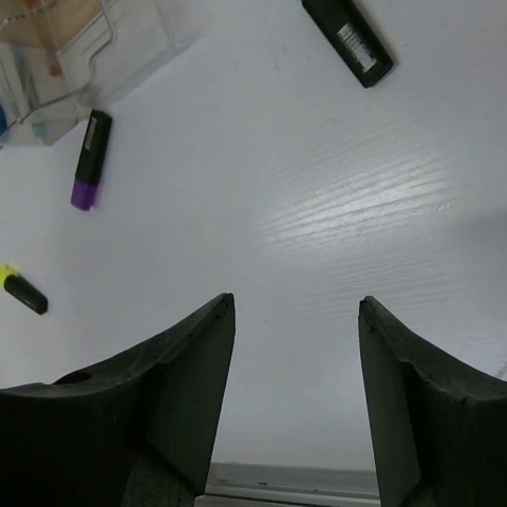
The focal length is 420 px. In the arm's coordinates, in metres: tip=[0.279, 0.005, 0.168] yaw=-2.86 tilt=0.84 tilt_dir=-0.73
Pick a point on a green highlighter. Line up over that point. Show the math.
Green highlighter: at (349, 40)
Spot straight below the gripper: (420, 243)
Error right in the image ≈ -0.047 m
Error up in the image ≈ 0.129 m
Image right, in the arm's axes = (cos(yaw), sin(yaw)) = (cos(-2.86), sin(-2.86)) = (-0.961, -0.278)
Image up, in the arm's axes = (-sin(yaw), cos(yaw)) = (0.278, -0.961)
Move = error right * image right + error up * image up = -0.047 * (-0.961, -0.278) + 0.129 * (0.278, -0.961) = (0.081, -0.111) m
Target = tip + move = (0.279, 0.005) + (0.081, -0.111) = (0.360, -0.106) m
Distance to move = sqrt(0.081^2 + (-0.111)^2) = 0.137 m
Lined up before moving (within 0.02 m)? 0.137 >= 0.02, so no
